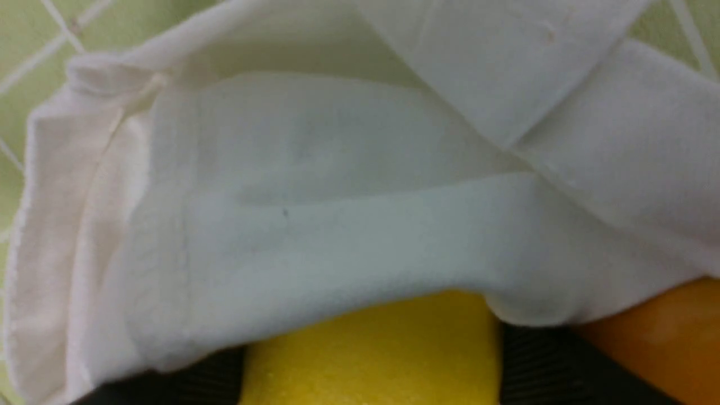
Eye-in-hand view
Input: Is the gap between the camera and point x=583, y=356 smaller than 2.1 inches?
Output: no
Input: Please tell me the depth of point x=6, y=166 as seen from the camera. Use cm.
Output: 16.5 centimeters
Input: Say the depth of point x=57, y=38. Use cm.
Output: 14.7 centimeters
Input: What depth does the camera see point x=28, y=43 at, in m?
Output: 0.149 meters
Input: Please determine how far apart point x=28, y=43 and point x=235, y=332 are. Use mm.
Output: 122 millimeters
